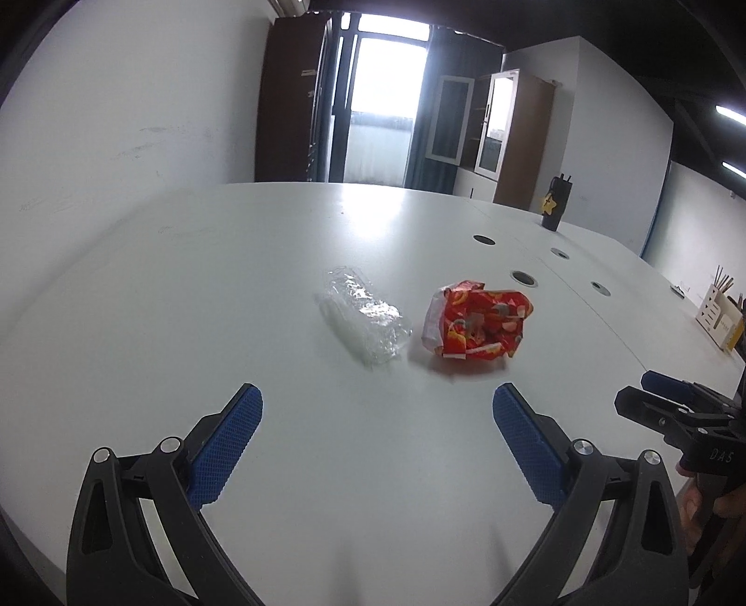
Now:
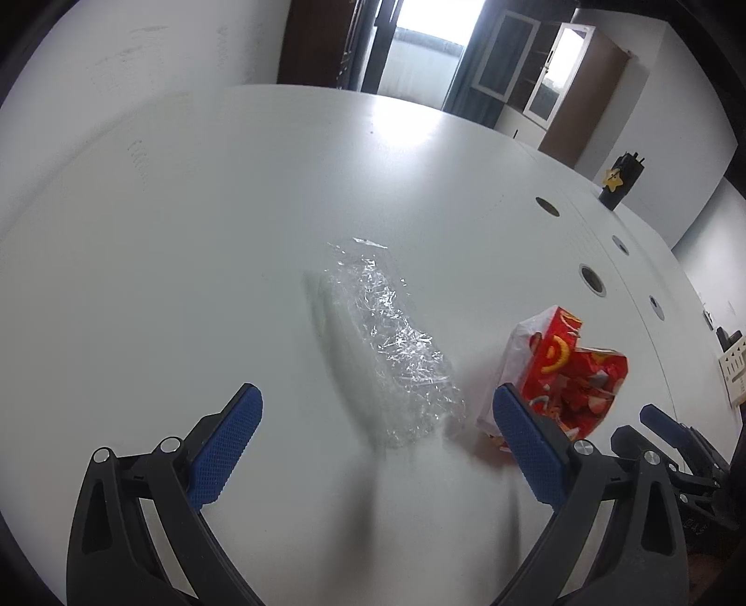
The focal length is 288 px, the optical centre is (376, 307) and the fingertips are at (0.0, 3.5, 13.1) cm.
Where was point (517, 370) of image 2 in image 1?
[439, 309]
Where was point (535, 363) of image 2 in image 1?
[448, 302]
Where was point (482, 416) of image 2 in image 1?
[425, 336]
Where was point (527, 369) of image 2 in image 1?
[443, 305]
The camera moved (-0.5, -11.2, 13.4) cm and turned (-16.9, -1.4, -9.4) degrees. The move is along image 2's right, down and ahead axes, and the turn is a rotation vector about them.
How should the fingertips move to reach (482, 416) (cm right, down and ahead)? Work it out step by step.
In image 1: (425, 336)
Lens distortion: large, but it mostly cancels out here
With the camera's turn undone = (425, 336) rotated by (16.9, 1.4, 9.4) degrees = (434, 259)
Disparity in y = 259 − 416 = -157 px
Pixels from centre = 259 − 307 = -48 px
Depth = (focal length × move down − pixels from centre × move ahead) ÷ disparity = (288 × (-11.2) − (-48) × 13.4) ÷ (-157) = (-3225.6 − (-643.2)) ÷ (-157) = -2582.4 ÷ (-157) = 16.4 cm
Right of the camera ≈ 6.8 cm
Down from the camera ≈ 6.9 cm
Offset = (right, down, depth) − fingertips = (6.8, 6.9, 16.4) − (0.0, 3.5, 13.1) = (6.8, 3.4, 3.3) cm
Between the fingers? no
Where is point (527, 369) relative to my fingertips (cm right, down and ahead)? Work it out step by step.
In image 1: (443, 305)
Lens distortion: large, but it mostly cancels out here
With the camera's turn undone = (443, 305) rotated by (16.9, 1.4, 9.4) degrees = (460, 230)
Disparity in y = 230 − 369 = -139 px
Pixels from centre = 230 − 307 = -77 px
Depth = (focal length × move down − pixels from centre × move ahead) ÷ disparity = (288 × (-11.2) − (-77) × 13.4) ÷ (-139) = (-3225.6 − (-1031.8)) ÷ (-139) = -2193.8 ÷ (-139) = 15.8 cm
Right of the camera ≈ 9.4 cm
Down from the camera ≈ 3.8 cm
Offset = (right, down, depth) − fingertips = (9.4, 3.8, 15.8) − (0.0, 3.5, 13.1) = (9.4, 0.3, 2.7) cm
Between the fingers? no
